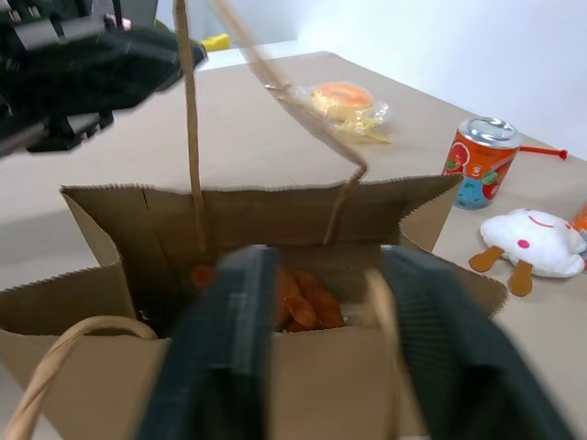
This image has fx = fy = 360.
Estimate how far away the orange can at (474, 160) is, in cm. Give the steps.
True size ≈ 6.4 cm
Opposite edges: (450, 148), (504, 175)
Size in the image = √((504 − 450)² + (175 − 148)²) = 60 px
Distance = focal length × true size / size in the image = 360 × 6.4 / 60 = 38.4 cm
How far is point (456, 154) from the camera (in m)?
0.404
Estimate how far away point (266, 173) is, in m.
0.456
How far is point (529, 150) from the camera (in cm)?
54.4
